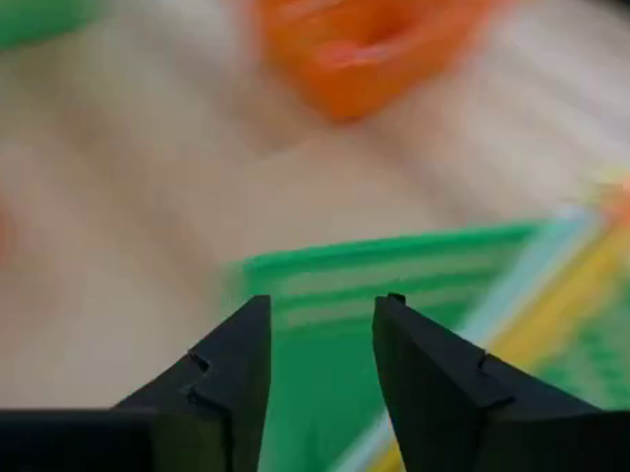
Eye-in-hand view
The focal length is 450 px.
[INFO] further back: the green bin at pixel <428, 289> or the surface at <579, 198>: The surface at <579, 198>
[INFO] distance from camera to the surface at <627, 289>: 23.9 centimetres
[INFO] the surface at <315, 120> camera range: 28.2 centimetres
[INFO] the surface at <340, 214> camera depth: 24.7 centimetres
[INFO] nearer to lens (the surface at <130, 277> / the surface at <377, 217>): The surface at <130, 277>
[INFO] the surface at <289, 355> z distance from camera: 20.1 centimetres
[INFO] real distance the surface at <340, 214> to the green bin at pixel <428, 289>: 6.8 centimetres
